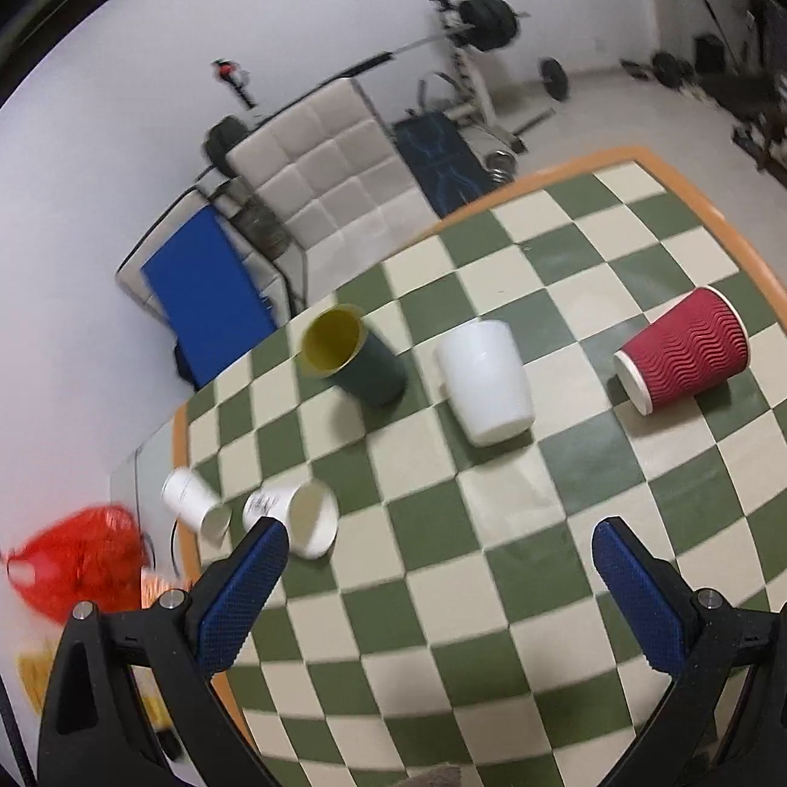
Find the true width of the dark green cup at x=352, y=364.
59 millimeters
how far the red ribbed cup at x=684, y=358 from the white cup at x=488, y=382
162 millimeters
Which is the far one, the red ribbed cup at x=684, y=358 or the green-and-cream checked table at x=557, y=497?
the green-and-cream checked table
